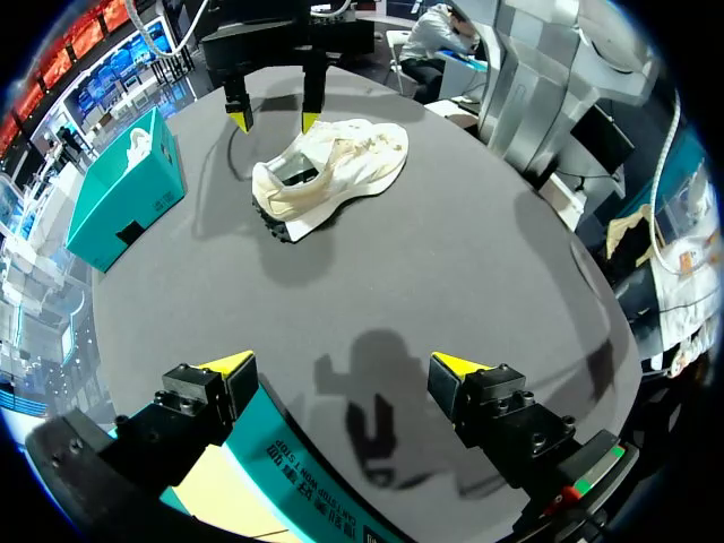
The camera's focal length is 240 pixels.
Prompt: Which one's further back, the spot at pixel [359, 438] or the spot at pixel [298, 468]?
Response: The spot at pixel [359, 438]

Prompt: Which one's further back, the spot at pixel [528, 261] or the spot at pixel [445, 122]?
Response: The spot at pixel [445, 122]

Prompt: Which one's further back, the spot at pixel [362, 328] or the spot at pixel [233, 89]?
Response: The spot at pixel [362, 328]

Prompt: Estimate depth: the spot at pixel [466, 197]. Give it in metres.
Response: Roughly 0.373m

